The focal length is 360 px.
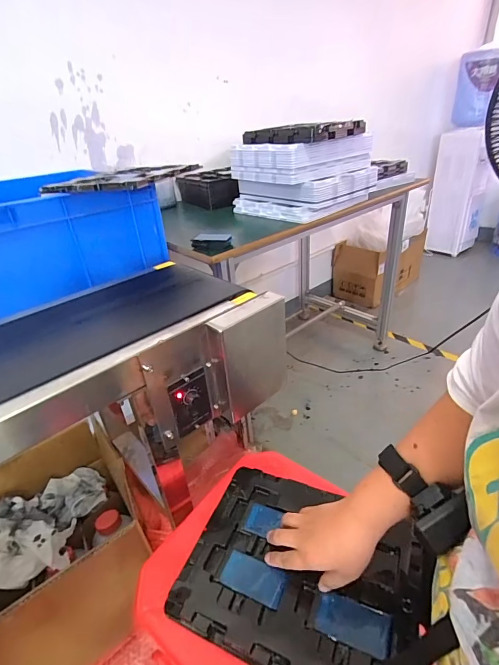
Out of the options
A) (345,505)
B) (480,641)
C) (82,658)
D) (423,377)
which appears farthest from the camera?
(423,377)

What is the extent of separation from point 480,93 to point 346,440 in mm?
2200

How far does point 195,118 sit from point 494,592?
1.424 m

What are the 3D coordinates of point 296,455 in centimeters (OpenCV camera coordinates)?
(16.4, 42.7, 125.1)

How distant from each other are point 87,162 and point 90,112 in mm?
138

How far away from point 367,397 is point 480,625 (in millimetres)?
1277

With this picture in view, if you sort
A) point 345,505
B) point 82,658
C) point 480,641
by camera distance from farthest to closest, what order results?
point 82,658 → point 345,505 → point 480,641

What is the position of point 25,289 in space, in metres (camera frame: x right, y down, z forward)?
(-0.427, -0.081, 0.687)

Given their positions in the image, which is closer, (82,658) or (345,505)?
(345,505)

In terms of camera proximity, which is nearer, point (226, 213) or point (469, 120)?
point (226, 213)

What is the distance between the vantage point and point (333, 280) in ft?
7.248

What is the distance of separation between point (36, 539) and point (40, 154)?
0.986m

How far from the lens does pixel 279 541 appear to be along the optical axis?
1.468ft

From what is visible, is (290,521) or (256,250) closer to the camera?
(290,521)

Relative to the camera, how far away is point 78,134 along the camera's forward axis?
40.45 inches

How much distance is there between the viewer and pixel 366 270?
7.090ft

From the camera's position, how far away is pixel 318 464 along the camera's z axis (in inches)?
47.40

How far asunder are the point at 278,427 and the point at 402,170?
103.9cm

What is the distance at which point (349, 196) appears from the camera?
41.12 inches

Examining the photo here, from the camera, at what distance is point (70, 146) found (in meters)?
1.043

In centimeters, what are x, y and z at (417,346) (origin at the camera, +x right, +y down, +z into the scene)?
(80.6, 6.7, 172.7)

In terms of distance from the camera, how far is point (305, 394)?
149.9 centimetres

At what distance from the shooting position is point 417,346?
1.723 metres
